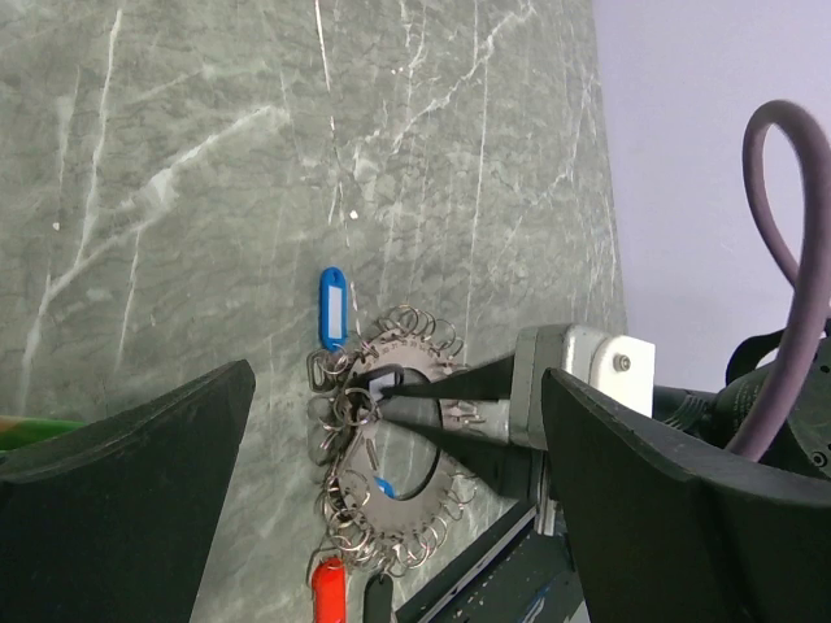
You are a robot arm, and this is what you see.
left or right for the blue-tagged key near x=333, y=282
Return JSON.
=> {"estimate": "left"}
Looking down the gripper's axis, how far ahead of the tips is the blue-tagged key near x=333, y=282 (inches)? Return JSON.
=> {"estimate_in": 4.7}
